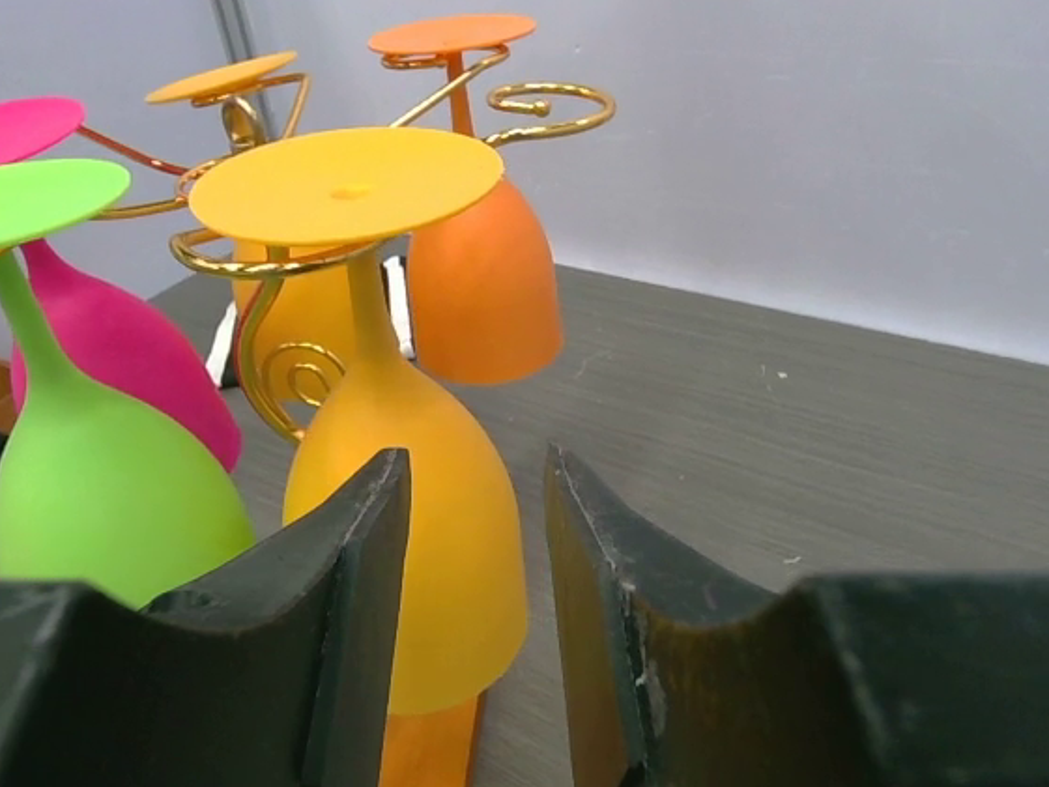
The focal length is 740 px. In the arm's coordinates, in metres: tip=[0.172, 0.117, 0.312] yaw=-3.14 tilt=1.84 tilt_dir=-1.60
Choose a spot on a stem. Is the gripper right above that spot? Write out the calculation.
Stem: pixel (49, 367)
Spot straight below the gripper: below the image
Offset right in the image ≈ -0.123 m
Offset up in the image ≈ 0.059 m
Image right, in the arm's axes = (cos(yaw), sin(yaw)) = (cos(-3.14), sin(-3.14)) = (-1.000, -0.002)
Image up, in the arm's axes = (-sin(yaw), cos(yaw)) = (0.002, -1.000)
Move = offset right * image right + offset up * image up = -0.123 * (-1.000, -0.002) + 0.059 * (0.002, -1.000) = (0.123, -0.059) m
New position = tip + move = (0.172, 0.117) + (0.123, -0.059) = (0.295, 0.058) m
Distance to move = sqrt(0.123^2 + (-0.059)^2) = 0.136 m
Lined up (within 0.02 m)? 0.136 >= 0.02, so no
